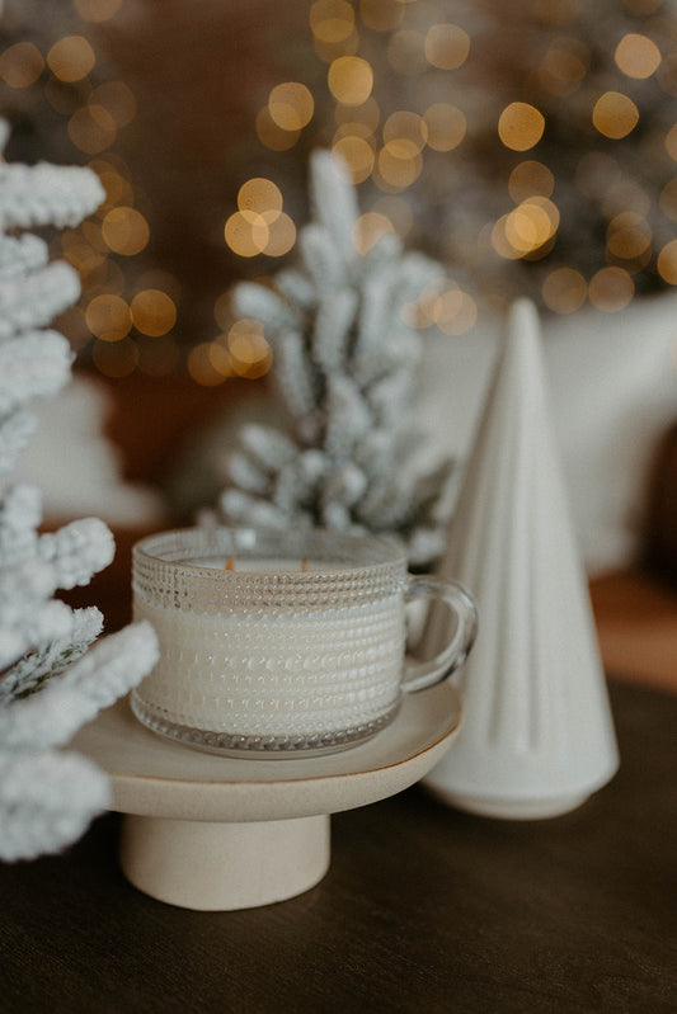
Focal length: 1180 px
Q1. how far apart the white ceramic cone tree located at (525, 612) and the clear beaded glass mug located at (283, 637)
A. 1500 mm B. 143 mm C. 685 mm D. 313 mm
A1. B

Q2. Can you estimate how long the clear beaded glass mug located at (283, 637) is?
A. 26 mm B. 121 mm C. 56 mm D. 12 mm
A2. B

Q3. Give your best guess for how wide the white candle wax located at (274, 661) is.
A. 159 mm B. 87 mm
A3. B

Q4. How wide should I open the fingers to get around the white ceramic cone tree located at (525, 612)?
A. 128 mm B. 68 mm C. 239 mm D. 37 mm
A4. B

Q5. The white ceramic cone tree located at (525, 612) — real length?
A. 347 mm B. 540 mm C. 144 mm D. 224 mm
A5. D

